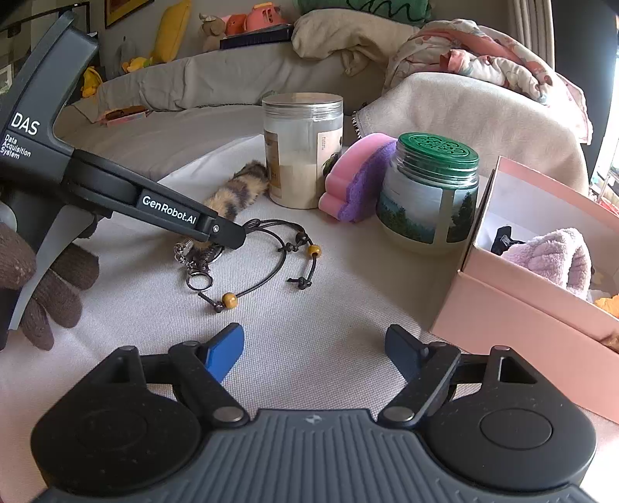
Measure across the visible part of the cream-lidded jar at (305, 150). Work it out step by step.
True span ≈ 6.9 cm
Opposite edges: (265, 150), (340, 150)
Span in the image = 340 - 265 = 75 px
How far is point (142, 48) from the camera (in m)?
1.257
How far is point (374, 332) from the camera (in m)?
0.168
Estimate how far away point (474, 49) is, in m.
0.382
